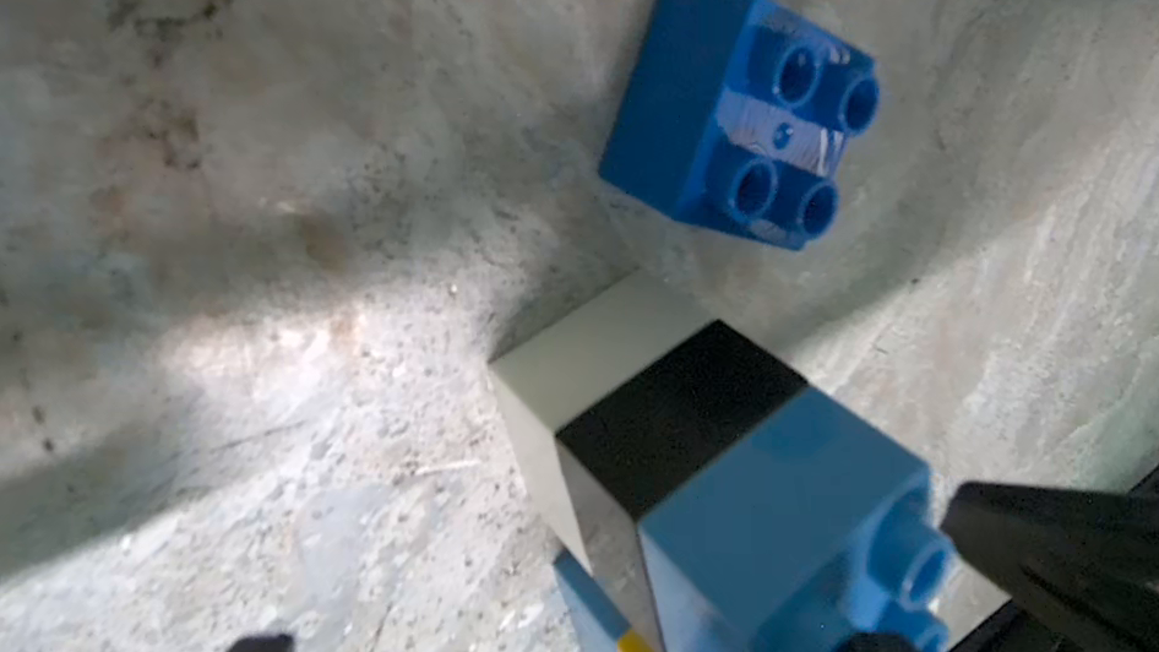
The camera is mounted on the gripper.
To grasp the blue lego brick near (x=751, y=96), the gripper must open about 3.4 cm.
The blue lego brick near (x=751, y=96) has a depth from the camera of 11.3 cm.
